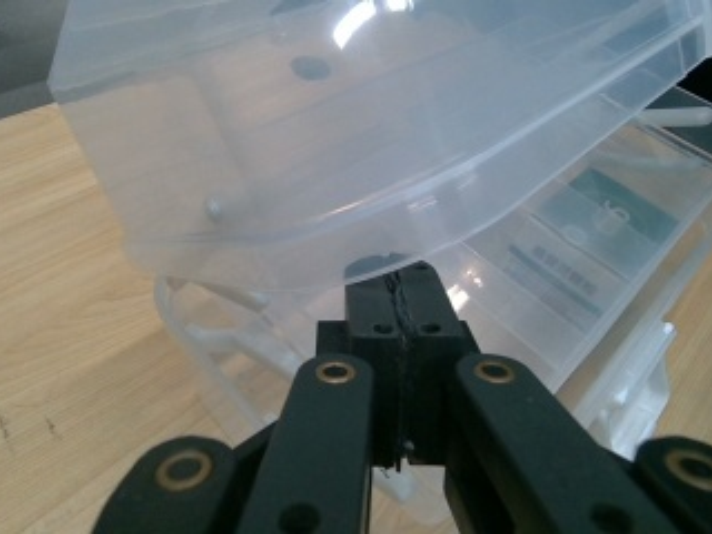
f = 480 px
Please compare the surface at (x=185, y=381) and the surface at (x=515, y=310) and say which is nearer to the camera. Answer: surface at (x=185, y=381)
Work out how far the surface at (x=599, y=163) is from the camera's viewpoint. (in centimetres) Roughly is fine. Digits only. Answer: 37
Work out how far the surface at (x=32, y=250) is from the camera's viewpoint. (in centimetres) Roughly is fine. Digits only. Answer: 33
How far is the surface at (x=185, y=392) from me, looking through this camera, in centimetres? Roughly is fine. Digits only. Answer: 29
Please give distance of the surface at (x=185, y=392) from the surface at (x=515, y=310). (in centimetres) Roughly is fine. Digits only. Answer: 23
